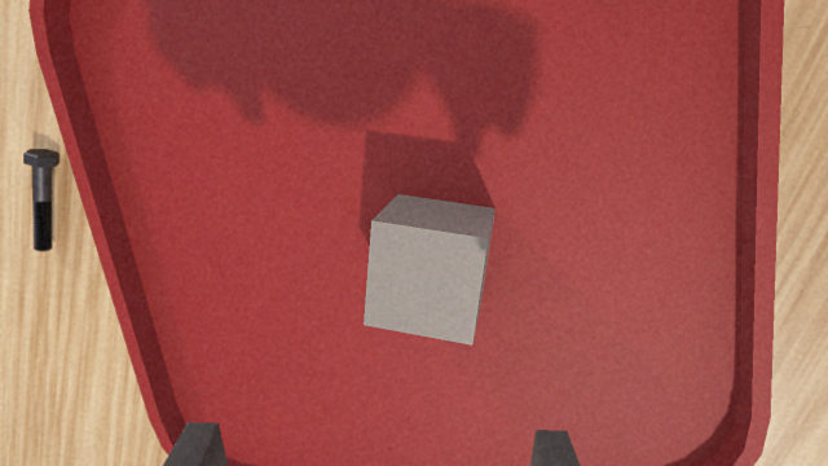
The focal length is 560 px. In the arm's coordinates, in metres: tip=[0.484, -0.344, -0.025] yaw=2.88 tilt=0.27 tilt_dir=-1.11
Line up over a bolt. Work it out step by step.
Bolt: pixel (42, 194)
Where the gripper would land: (428, 325)
Offset right in the picture ~ -0.185 m
Offset up in the picture ~ 0.028 m
Picture right, in the arm's axes = (cos(yaw), sin(yaw)) = (cos(2.88), sin(2.88)) = (-0.966, 0.259)
Picture up, in the arm's axes = (-sin(yaw), cos(yaw)) = (-0.259, -0.966)
Move = offset right * picture right + offset up * picture up = -0.185 * (-0.966, 0.259) + 0.028 * (-0.259, -0.966) = (0.171, -0.075) m
Goal = tip + move = (0.484, -0.344) + (0.171, -0.075) = (0.655, -0.419) m
Length of the move = sqrt(0.171**2 + (-0.075)**2) = 0.187 m
Lined up before the move (within 0.02 m)? 0.187 >= 0.02, so no
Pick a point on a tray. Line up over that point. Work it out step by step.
Tray: pixel (446, 104)
Where the gripper would land: (428, 325)
Offset right in the picture ~ -0.001 m
Offset up in the picture ~ 0.073 m
Picture right, in the arm's axes = (cos(yaw), sin(yaw)) = (cos(2.88), sin(2.88)) = (-0.966, 0.259)
Picture up, in the arm's axes = (-sin(yaw), cos(yaw)) = (-0.259, -0.966)
Move = offset right * picture right + offset up * picture up = -0.001 * (-0.966, 0.259) + 0.073 * (-0.259, -0.966) = (-0.018, -0.071) m
Goal = tip + move = (0.484, -0.344) + (-0.018, -0.071) = (0.466, -0.415) m
Length of the move = sqrt((-0.018)**2 + (-0.071)**2) = 0.073 m
Lined up before the move (within 0.02 m)? 0.073 >= 0.02, so no
